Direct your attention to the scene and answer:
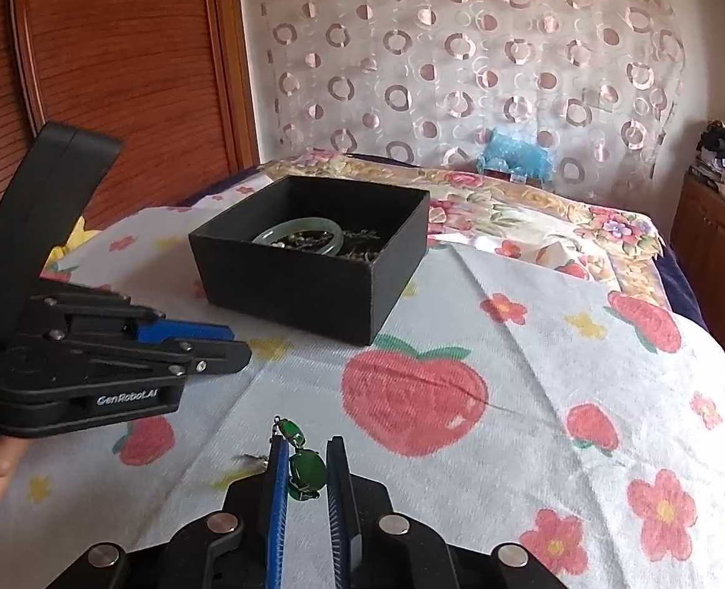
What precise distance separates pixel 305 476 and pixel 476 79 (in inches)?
81.29

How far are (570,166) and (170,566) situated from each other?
2151mm

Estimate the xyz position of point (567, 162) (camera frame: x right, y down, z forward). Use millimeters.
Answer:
(1075, -716, 1724)

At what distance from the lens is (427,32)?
63.82 inches

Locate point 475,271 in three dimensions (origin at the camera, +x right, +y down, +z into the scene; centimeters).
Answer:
(9.1, -2.0, 29.9)

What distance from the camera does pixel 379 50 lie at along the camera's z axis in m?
1.754

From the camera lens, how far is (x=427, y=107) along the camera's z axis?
1859mm

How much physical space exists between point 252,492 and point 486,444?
4.92 inches

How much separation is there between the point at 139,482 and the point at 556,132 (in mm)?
2130

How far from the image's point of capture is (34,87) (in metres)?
0.528

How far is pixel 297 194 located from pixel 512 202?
1.039 m

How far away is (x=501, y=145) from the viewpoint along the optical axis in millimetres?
1827

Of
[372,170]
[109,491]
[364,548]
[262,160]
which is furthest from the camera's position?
[262,160]

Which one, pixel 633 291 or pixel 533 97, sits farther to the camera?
pixel 533 97

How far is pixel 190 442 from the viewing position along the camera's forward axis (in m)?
0.166

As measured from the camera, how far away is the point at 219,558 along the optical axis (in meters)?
0.062

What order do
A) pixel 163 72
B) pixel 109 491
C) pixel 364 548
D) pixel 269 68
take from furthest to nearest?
pixel 269 68
pixel 163 72
pixel 109 491
pixel 364 548

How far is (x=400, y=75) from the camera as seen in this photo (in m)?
1.800

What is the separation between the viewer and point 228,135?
126.6 cm

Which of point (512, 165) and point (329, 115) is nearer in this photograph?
point (512, 165)

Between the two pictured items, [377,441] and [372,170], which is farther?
[372,170]

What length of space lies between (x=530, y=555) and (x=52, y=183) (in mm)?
158

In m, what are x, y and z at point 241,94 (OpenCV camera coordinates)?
(-0.663, -1.220, 2.001)
